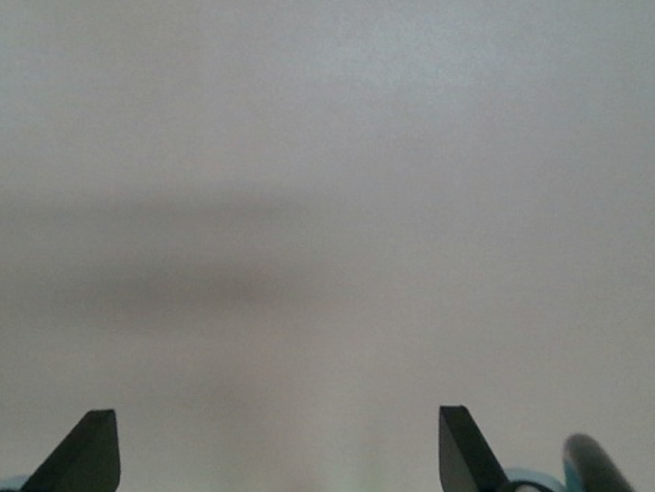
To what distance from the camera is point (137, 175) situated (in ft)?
2.087

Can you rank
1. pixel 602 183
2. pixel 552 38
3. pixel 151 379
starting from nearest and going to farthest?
1. pixel 552 38
2. pixel 602 183
3. pixel 151 379

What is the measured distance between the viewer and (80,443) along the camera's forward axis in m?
0.130

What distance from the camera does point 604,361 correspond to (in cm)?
70.0

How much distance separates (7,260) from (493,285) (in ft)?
1.959

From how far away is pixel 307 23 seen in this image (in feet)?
1.965

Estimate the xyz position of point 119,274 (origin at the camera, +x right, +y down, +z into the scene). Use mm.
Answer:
(-256, 34, 664)

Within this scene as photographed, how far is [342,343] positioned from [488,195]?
0.829ft

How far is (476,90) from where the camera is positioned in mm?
620

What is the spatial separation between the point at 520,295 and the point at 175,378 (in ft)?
1.458

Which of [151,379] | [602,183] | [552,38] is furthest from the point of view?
[151,379]

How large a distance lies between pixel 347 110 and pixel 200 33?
187mm

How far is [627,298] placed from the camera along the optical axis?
0.681m

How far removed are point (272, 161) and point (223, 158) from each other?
0.190ft

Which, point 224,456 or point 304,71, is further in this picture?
point 224,456

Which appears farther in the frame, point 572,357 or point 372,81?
point 572,357

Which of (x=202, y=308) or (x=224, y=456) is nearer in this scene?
(x=202, y=308)

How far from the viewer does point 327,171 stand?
639 mm

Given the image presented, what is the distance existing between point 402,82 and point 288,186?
178mm

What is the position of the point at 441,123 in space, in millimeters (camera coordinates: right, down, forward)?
(132, -142, 628)

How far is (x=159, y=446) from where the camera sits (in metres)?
0.720

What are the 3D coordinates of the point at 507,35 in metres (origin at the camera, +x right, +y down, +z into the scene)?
(0.203, -0.237, 0.606)

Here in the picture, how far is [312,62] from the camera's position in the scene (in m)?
0.609
